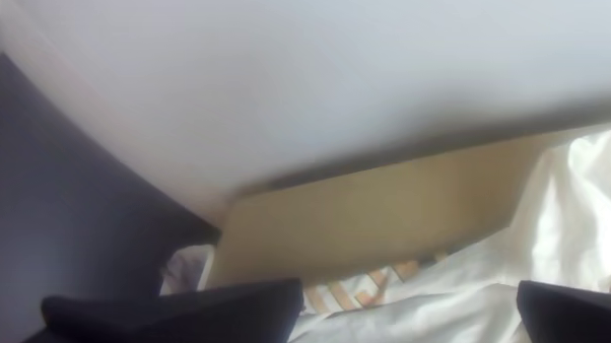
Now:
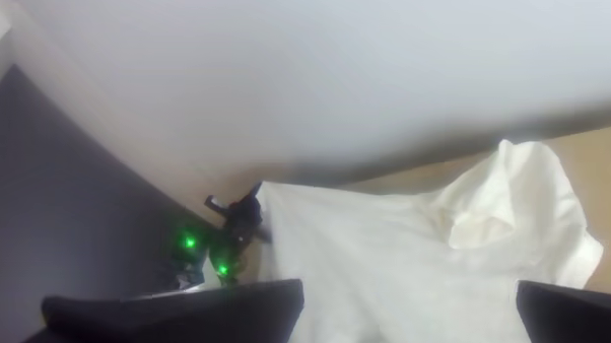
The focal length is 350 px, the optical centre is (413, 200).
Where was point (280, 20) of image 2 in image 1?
[268, 5]
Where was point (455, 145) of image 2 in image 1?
[448, 139]
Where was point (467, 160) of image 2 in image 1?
[461, 155]
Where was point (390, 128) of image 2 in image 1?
[380, 119]
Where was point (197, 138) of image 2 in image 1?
[183, 129]
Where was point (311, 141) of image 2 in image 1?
[298, 132]
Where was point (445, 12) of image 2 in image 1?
out of view
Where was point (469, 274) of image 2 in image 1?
[462, 277]
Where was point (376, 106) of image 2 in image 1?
[366, 96]
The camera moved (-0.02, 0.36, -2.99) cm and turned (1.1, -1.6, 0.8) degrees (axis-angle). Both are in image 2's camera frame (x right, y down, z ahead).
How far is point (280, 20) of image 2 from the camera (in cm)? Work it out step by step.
In image 1: (268, 5)
Lens distortion: too large to triangulate
Depth ≈ 51.3 cm
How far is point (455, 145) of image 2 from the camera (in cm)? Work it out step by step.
In image 1: (448, 139)
Lens distortion: small
With the camera's turn undone = (448, 139) rotated by (-1.1, 1.6, -0.8) degrees = (457, 145)
Shift in x = 457 - 455 = 2 px, too small to triangulate
Depth ≈ 70.7 cm
